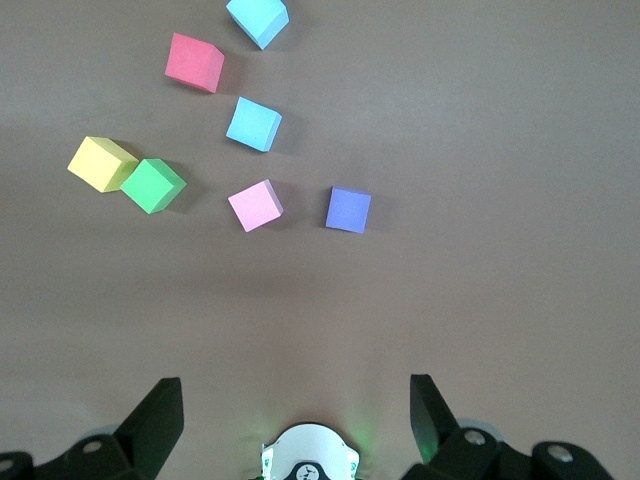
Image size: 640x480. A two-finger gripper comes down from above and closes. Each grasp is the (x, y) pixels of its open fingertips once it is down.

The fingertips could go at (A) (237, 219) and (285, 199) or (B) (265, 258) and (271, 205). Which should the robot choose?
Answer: A

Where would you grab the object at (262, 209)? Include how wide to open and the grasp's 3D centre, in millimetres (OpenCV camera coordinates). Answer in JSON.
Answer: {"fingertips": [[244, 181], [271, 227]], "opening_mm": 85, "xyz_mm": [-103, -59, 623]}

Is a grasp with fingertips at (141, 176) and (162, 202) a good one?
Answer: No

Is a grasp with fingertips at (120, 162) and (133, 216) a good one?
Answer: No

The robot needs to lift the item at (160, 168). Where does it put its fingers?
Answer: [[150, 156], [159, 212]]

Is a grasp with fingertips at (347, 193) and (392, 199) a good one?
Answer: No

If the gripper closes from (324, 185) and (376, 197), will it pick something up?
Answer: Yes

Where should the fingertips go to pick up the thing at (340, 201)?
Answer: [[322, 203], [371, 212]]

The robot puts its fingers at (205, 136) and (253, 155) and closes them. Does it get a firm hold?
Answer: No

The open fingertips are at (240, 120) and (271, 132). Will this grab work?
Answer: No

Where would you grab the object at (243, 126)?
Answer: [[231, 115], [279, 136]]

